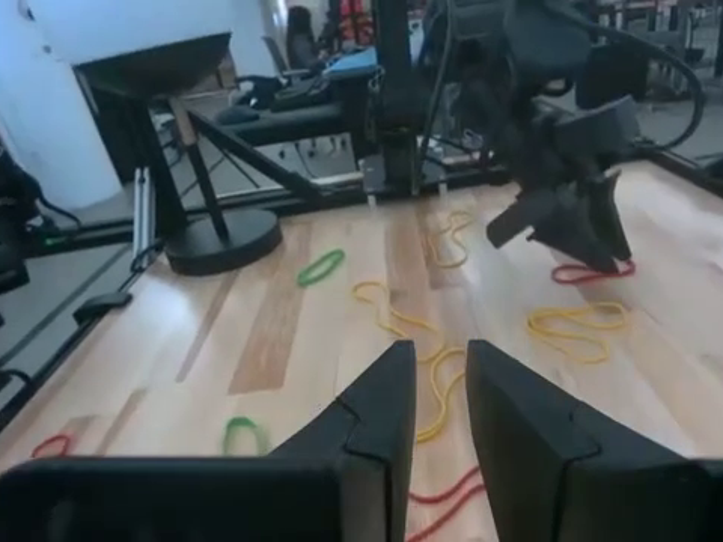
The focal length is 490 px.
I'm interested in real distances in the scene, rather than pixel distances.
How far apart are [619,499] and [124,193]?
14.895 feet

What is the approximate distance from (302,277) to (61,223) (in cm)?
52.8

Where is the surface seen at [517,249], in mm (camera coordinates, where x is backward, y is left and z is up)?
(-527, -171, 24)

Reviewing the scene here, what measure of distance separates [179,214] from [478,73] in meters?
0.52

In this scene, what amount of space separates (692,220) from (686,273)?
0.12 m

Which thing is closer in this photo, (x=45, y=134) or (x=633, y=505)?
(x=633, y=505)

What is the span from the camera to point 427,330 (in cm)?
42.3

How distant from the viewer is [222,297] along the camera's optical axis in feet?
1.81

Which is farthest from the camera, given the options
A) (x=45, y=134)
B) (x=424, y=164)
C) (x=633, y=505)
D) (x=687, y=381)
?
(x=45, y=134)

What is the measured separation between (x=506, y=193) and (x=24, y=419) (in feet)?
1.95

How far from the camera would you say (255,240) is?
2.053ft

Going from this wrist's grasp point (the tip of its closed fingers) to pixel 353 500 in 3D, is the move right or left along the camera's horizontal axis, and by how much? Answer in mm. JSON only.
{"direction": "left", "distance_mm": 19}

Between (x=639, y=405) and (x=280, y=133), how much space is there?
108.6 cm

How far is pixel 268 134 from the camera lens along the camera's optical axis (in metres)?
1.23

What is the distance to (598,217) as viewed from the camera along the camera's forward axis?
0.41 m

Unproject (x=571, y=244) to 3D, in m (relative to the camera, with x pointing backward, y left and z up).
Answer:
(-0.411, -0.182, 0.023)

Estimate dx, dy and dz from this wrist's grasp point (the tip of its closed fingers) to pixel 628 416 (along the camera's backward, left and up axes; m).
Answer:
(-0.190, -0.152, -0.073)

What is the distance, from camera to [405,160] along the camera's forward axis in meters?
0.71

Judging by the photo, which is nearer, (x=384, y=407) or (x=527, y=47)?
(x=384, y=407)

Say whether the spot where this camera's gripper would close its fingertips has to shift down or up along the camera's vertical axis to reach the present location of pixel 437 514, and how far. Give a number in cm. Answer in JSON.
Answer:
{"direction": "down", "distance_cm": 11.5}

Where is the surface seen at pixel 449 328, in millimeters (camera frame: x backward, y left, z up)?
(-419, -77, -50)

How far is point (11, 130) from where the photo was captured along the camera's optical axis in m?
3.67

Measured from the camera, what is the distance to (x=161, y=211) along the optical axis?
0.74 metres

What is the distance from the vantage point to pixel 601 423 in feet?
0.21

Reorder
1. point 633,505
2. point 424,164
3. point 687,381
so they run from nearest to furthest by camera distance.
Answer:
point 633,505
point 687,381
point 424,164

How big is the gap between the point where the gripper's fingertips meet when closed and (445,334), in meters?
0.31

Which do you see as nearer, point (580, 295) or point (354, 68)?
point (580, 295)
